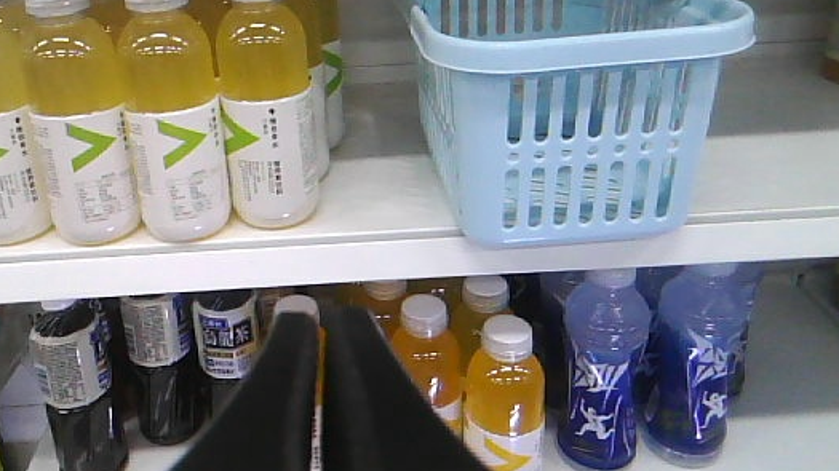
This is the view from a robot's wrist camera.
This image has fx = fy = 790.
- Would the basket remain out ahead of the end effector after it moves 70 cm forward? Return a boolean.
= False
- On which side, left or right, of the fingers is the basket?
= right
